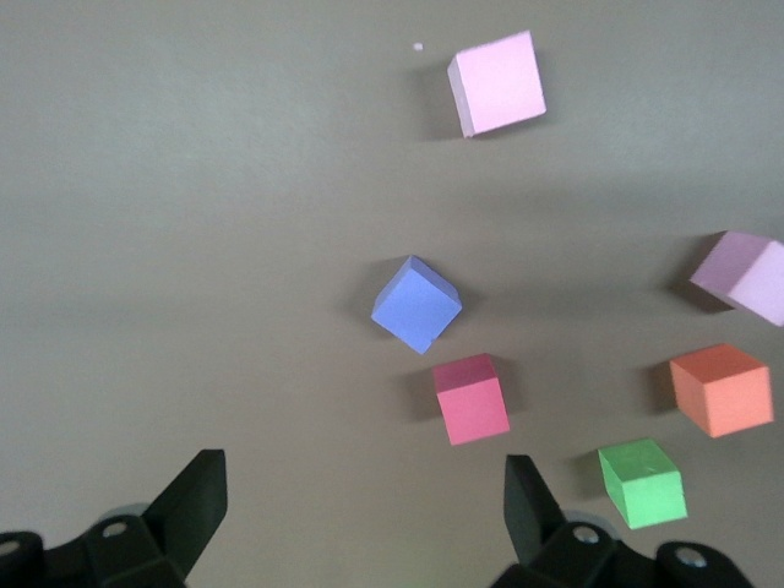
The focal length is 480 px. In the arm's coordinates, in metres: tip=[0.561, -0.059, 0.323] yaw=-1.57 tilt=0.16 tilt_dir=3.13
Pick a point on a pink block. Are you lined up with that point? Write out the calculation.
Pink block: pixel (467, 382)
Spot straight below the gripper: (384, 292)
Error right in the image ≈ 0.077 m
Error up in the image ≈ -0.089 m
Image right, in the arm's axes = (cos(yaw), sin(yaw)) = (cos(-1.57), sin(-1.57)) = (0.001, -1.000)
Image up, in the arm's axes = (-sin(yaw), cos(yaw)) = (1.000, 0.001)
Move = error right × image right + error up × image up = 0.077 × (0.001, -1.000) + (-0.089) × (1.000, 0.001) = (-0.089, -0.077) m
Goal = tip + move = (0.561, -0.059) + (-0.089, -0.077) = (0.472, -0.136) m
Length of the move = √((-0.089)² + (-0.077)²) = 0.118 m
Lined up (within 0.02 m)? 0.118 ≥ 0.02, so no
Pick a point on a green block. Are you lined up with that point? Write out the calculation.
Green block: pixel (643, 484)
Spot straight below the gripper: (384, 292)
Error right in the image ≈ 0.258 m
Error up in the image ≈ -0.204 m
Image right, in the arm's axes = (cos(yaw), sin(yaw)) = (cos(-1.57), sin(-1.57)) = (0.001, -1.000)
Image up, in the arm's axes = (-sin(yaw), cos(yaw)) = (1.000, 0.001)
Move = error right × image right + error up × image up = 0.258 × (0.001, -1.000) + (-0.204) × (1.000, 0.001) = (-0.204, -0.258) m
Goal = tip + move = (0.561, -0.059) + (-0.204, -0.258) = (0.357, -0.317) m
Length of the move = √((-0.204)² + (-0.258)²) = 0.329 m
Lined up (within 0.02 m)? 0.329 ≥ 0.02, so no
